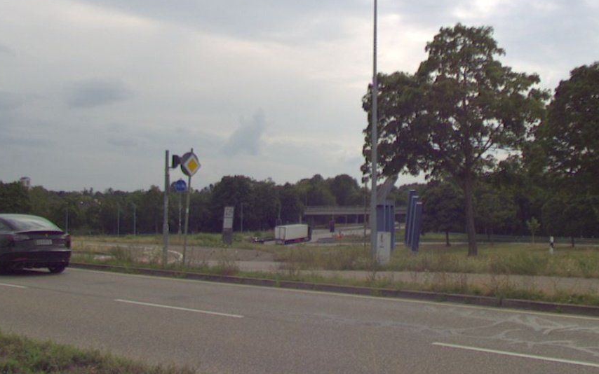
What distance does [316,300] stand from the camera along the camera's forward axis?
40.3ft

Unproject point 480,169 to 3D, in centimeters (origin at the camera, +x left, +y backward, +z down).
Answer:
(-944, -3648, -88)

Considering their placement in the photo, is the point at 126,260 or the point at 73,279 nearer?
the point at 73,279

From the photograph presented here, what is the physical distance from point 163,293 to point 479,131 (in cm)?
1925

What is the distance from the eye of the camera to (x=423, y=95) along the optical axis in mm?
30702

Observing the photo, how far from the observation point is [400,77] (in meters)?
32.5

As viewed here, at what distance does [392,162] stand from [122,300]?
2731cm

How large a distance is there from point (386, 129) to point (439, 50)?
4805mm

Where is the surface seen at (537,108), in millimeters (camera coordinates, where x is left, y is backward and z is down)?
(-10161, -29755, -3237)

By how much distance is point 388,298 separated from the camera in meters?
12.9

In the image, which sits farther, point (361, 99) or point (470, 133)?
point (361, 99)

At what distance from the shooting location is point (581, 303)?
1108 centimetres

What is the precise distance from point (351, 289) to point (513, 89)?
19.1 m

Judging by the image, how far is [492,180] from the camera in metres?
35.0

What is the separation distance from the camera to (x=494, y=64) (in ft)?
109

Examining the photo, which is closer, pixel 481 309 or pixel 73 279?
pixel 481 309

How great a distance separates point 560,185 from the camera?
3647 centimetres

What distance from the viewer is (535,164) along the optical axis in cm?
3540

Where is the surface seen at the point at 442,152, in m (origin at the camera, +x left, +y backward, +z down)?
(-7.30, -35.53, -1.71)

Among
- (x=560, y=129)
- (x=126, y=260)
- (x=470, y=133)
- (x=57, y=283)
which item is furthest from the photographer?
(x=560, y=129)

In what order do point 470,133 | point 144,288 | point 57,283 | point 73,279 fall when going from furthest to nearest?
1. point 470,133
2. point 73,279
3. point 57,283
4. point 144,288

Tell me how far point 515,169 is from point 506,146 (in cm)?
119

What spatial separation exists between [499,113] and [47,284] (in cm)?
2137
